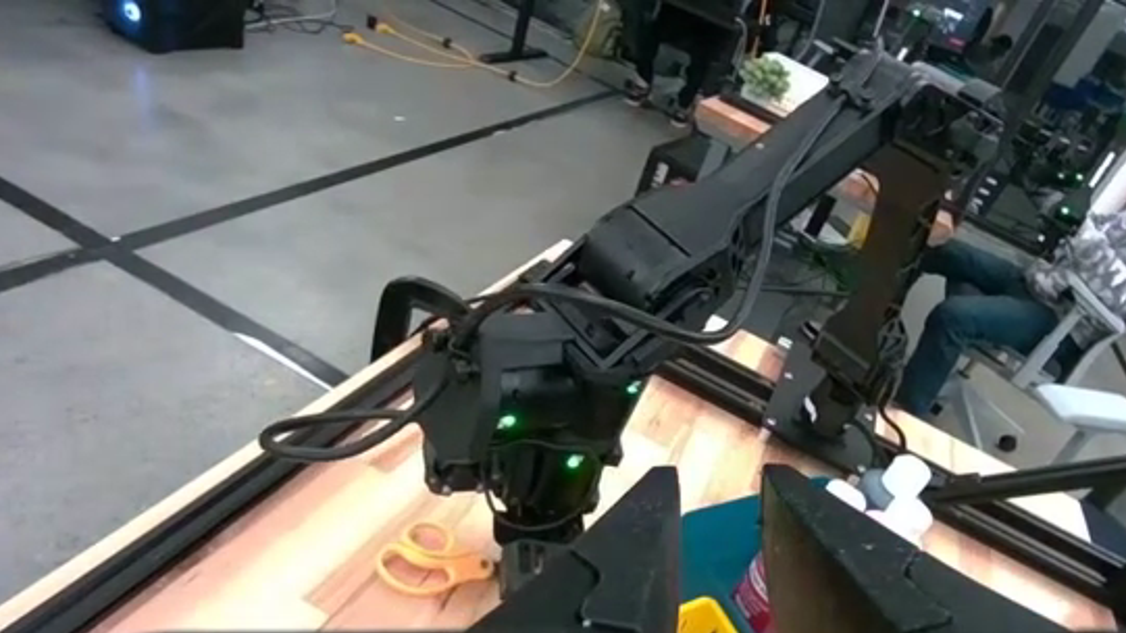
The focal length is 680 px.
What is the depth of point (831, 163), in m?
0.401
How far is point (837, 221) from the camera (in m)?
3.155
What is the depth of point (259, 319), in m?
1.885
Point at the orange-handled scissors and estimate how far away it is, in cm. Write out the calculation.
Location: (423, 548)
Edges: (413, 593), (453, 540)
Apparent size = √((453 − 413)² + (593 − 540)²) = 66 px
Real size ≈ 4.7 cm
Depth = focal length × real size ÷ apparent size = 680 × 4.7 ÷ 66 = 48.4 cm
